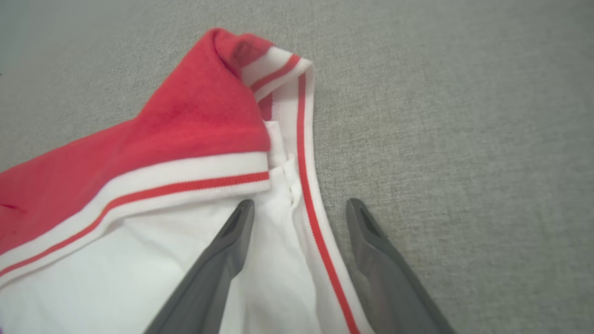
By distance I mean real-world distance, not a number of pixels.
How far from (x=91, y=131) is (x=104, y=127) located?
15 mm

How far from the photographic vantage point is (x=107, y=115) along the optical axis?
173 mm

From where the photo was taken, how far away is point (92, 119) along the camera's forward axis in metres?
0.18

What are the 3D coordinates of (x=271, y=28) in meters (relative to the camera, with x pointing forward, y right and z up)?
(0.152, -0.016, 0.092)

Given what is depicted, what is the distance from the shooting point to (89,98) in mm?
193

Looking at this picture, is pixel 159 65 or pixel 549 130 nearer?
pixel 549 130

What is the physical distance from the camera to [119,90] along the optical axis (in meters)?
0.18

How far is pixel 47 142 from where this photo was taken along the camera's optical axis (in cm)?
19.2

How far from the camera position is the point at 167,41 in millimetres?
183

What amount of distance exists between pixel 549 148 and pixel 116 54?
1.006 feet

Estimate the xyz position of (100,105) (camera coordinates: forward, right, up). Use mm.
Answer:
(181, -158, 50)

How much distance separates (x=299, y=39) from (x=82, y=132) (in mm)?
184

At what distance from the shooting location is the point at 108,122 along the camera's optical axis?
0.17m

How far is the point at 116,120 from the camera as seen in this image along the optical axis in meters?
0.17

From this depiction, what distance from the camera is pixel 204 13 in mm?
182

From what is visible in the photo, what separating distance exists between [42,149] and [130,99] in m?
0.11

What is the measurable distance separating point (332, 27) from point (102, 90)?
19.4 centimetres

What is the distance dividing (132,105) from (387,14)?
0.18 metres

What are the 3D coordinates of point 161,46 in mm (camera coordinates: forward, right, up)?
(182, -108, 98)
